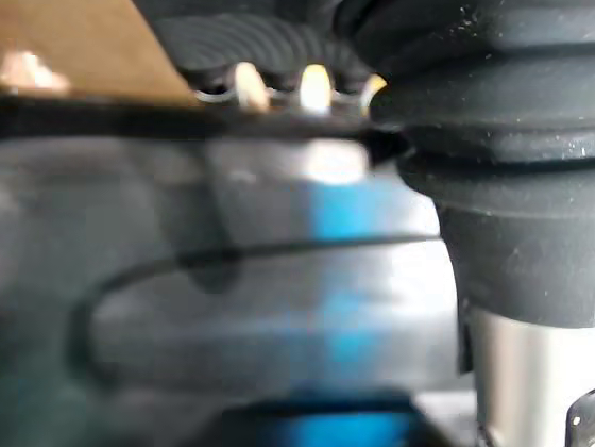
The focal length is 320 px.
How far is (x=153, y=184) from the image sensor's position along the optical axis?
14.8 centimetres

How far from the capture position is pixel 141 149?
0.145 metres

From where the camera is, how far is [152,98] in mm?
174

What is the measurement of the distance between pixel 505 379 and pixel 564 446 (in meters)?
0.026

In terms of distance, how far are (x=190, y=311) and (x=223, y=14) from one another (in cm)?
11.0

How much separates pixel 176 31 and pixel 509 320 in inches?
3.88

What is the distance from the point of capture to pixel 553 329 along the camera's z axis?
60 millimetres

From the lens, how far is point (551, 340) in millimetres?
61

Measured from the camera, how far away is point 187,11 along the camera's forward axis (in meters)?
0.072

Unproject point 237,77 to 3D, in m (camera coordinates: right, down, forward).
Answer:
(-0.022, -0.053, 0.119)

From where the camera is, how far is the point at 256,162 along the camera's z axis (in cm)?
14.8

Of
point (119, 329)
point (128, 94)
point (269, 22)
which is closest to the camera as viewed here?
point (269, 22)

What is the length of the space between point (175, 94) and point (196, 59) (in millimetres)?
98

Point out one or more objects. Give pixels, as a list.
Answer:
- dark ribbed cover (504, 183)

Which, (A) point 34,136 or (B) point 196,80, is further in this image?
(A) point 34,136

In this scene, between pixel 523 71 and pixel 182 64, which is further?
pixel 182 64

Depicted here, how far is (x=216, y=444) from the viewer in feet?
0.442

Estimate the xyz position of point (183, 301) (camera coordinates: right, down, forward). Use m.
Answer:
(-0.049, 0.034, 0.138)
